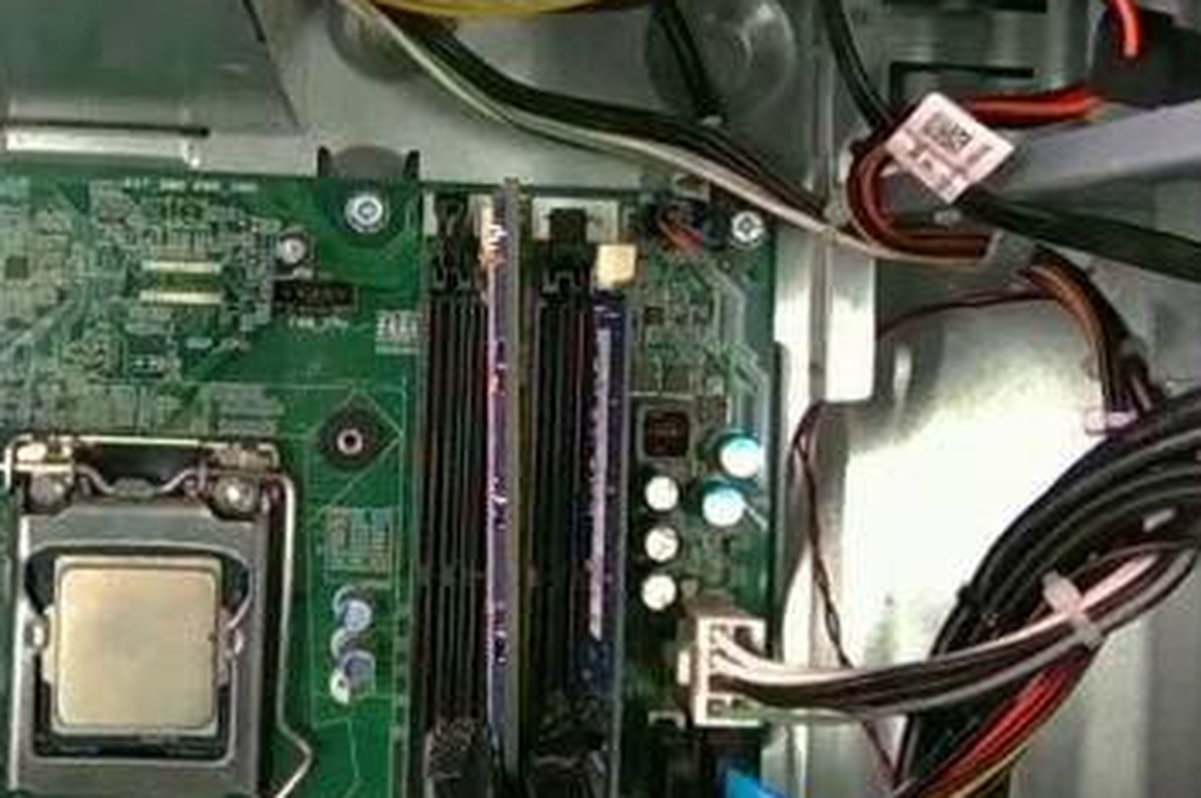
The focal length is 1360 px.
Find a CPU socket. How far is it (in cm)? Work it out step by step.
Pixel: (151, 540)
Edge pixels: (15, 632), (284, 632)
Span in pixels = 284 - 15 = 269 px
Actual span ≈ 4.9 cm
Distance = focal length × actual span / span in pixels = 1360 × 4.9 / 269 = 24.8 cm
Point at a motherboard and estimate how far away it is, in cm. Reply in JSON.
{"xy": [25, 547], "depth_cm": 24.6}
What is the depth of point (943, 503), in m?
0.28
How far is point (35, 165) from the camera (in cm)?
25.6
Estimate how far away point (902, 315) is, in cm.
27.4
